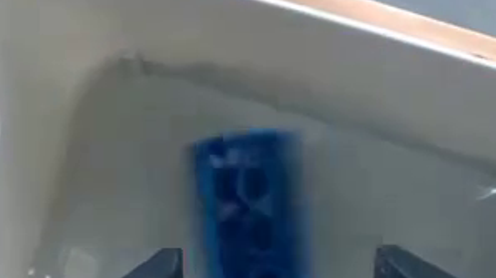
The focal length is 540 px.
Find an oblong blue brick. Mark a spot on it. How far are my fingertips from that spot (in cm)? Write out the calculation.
Where the fingertips would meet: pixel (285, 269), depth: about 10.9 cm
Oblong blue brick: pixel (250, 228), depth: about 19.5 cm
Ahead = object depth - fingertip depth = 19.5 - 10.9 = 8.6 cm
Right of the fingertips: about -0.4 cm
Down from the fingertips: about 0.0 cm
Total distance = sqrt(ahead^2 + right^2 + down^2) = sqrt(8.6^2 + (-0.4)^2 + 0.0^2) = 8.6 cm
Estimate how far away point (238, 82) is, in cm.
19.0
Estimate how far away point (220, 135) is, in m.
0.204
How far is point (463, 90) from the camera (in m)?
0.143
